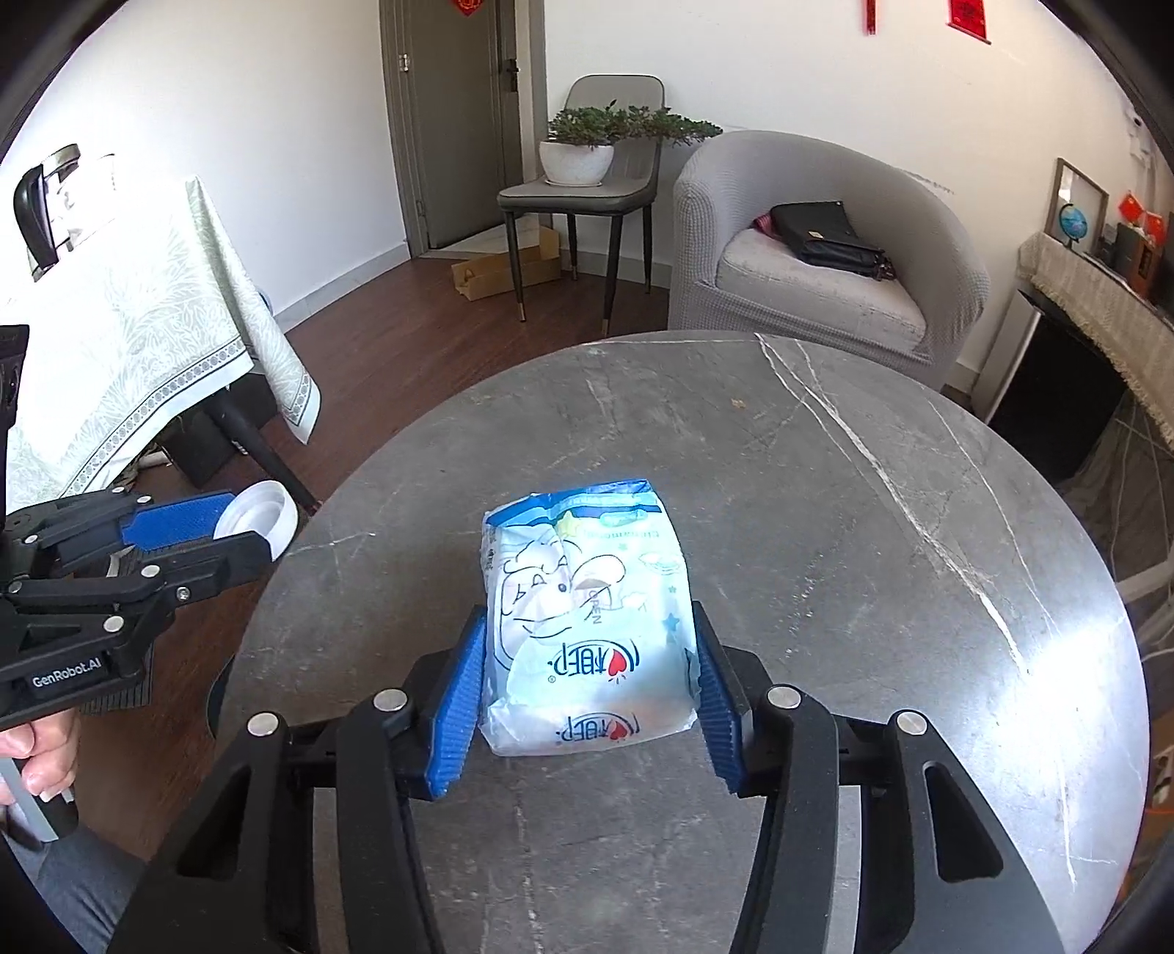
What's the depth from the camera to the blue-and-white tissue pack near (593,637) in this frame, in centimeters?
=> 10.4 cm
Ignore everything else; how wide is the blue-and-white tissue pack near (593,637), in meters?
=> 0.051 m
